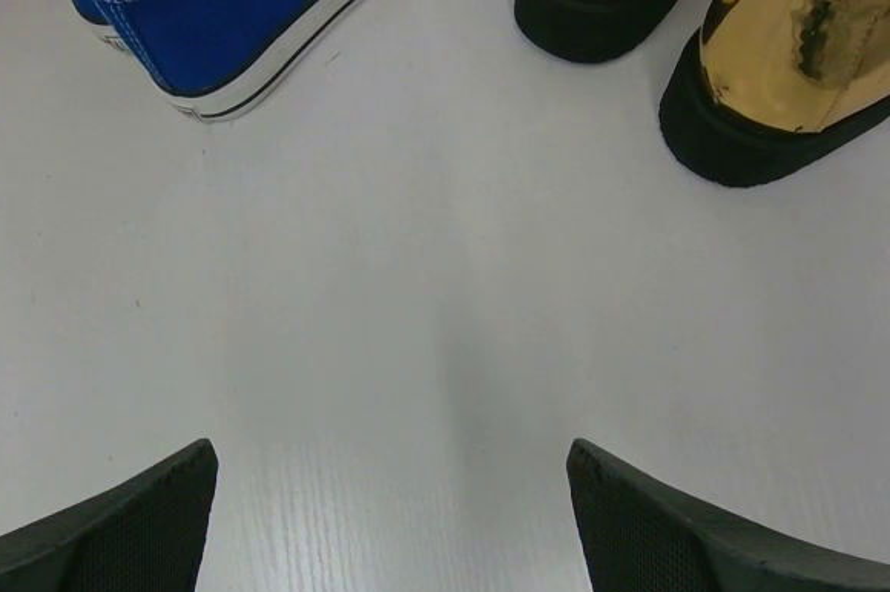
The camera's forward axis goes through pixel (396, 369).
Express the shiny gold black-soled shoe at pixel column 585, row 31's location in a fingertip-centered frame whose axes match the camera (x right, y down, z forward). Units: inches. (3.4, -6.8, 4.6)
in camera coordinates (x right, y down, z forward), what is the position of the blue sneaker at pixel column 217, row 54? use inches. (-3.3, -5.9, 11.1)
